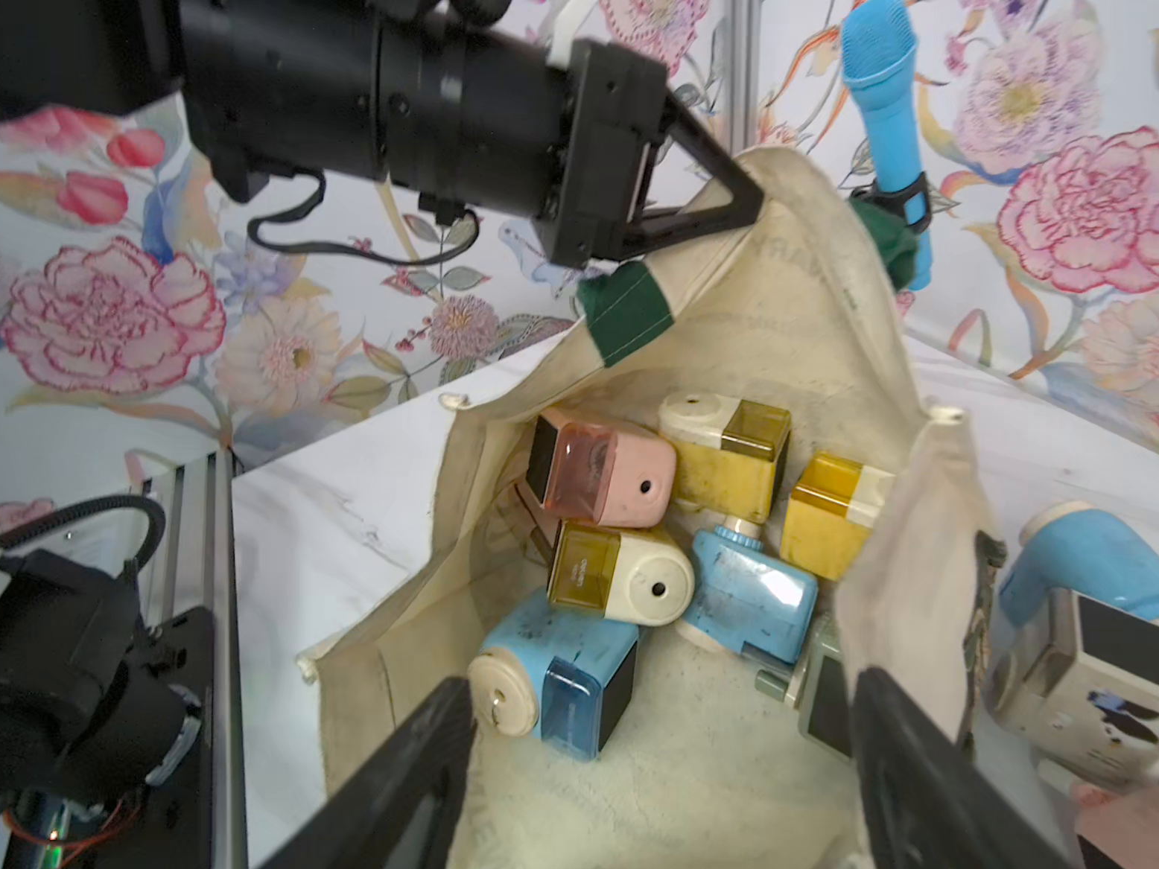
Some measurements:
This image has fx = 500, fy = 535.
The pink pencil sharpener @ x=603, y=467 length? Approximately 3.6 in
Find the distance between the pink pencil sharpener @ x=603, y=467 and the camera. Approximately 12.0 in
Let's figure out how wide the light blue sharpener @ x=553, y=668 is. Approximately 3.6 in
What is the direct line distance between the pink pencil sharpener @ x=603, y=467 and the light blue sharpener @ x=553, y=668? Approximately 4.3 in
